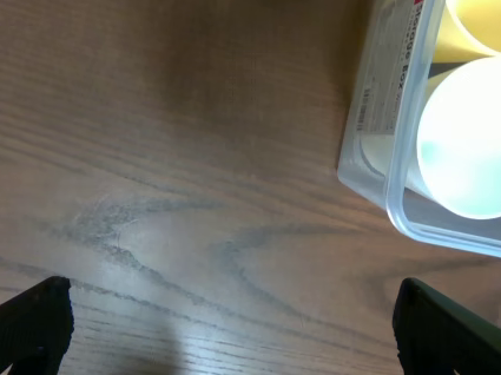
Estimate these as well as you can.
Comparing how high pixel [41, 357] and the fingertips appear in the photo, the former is lower.
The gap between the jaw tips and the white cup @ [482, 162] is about 16.5 cm.
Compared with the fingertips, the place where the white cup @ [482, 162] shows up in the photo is higher.
